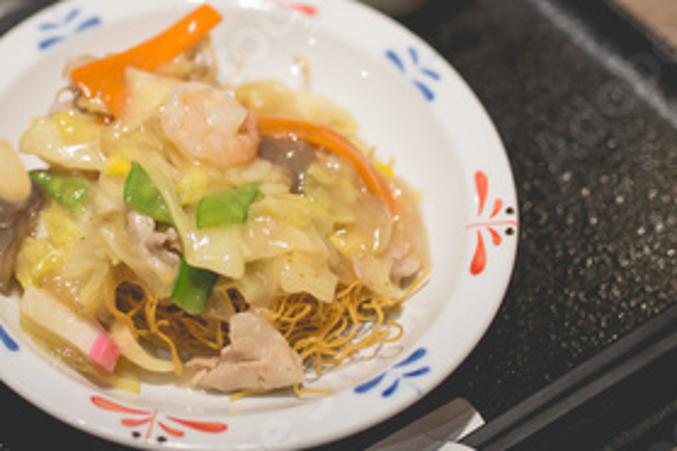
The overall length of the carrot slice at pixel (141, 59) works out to 2.5 in.
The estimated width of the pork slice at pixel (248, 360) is 1.4 in.
